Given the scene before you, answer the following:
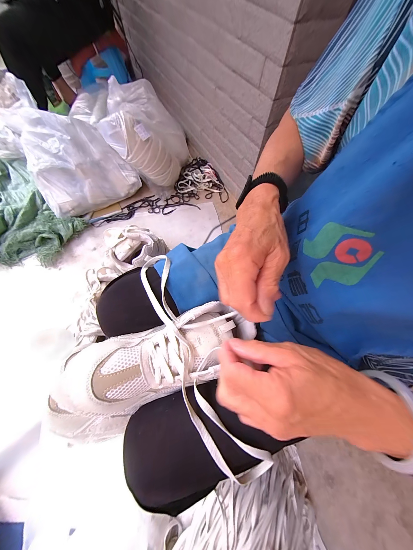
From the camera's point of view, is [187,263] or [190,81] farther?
[190,81]

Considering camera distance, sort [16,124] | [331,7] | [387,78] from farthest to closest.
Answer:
[16,124] > [331,7] > [387,78]

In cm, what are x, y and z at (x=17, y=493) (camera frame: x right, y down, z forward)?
(-50.7, 58.8, 47.5)

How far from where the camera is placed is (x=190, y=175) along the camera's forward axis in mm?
981

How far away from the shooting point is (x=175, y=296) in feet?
0.87

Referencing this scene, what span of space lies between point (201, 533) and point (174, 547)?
0.06m

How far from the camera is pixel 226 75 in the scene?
24.89 inches

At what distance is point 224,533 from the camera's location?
302 millimetres

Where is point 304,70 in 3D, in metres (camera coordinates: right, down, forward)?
(0.258, -0.539, 0.481)

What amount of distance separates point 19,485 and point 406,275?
0.94m

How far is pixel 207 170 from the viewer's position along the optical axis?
94.1 cm

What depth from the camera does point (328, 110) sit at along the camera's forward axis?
0.21 m

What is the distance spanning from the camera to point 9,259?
0.77 meters

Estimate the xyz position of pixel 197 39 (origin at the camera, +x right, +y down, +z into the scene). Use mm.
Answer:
(-35, -909, 705)

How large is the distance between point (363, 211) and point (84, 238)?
97.7 cm

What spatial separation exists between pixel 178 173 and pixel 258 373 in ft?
3.42

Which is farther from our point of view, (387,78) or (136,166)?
(136,166)

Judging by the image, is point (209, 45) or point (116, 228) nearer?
point (116, 228)

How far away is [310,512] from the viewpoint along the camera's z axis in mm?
430

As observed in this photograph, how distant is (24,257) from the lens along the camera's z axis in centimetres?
79.2

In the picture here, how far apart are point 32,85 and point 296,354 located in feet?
5.89

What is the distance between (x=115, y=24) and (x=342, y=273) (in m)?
1.82

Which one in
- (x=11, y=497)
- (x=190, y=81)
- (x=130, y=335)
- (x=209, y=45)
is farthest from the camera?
(x=190, y=81)
